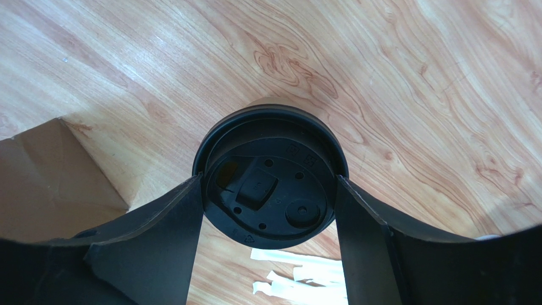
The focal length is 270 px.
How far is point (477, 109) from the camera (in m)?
0.251
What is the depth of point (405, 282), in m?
0.068
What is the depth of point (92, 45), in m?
0.226
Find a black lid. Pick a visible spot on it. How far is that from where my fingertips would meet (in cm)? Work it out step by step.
Where the fingertips would meet: at (266, 183), depth ≈ 14.9 cm
Black lid: at (270, 184), depth ≈ 14.0 cm
Ahead = object depth − fingertip depth = 14.0 − 14.9 = -0.9 cm
Right of the fingertips ≈ 0.2 cm
Down from the fingertips ≈ 0.0 cm
Distance = √(ahead² + right² + down²) = √((-0.9)² + 0.2² + 0.0²) = 0.9 cm
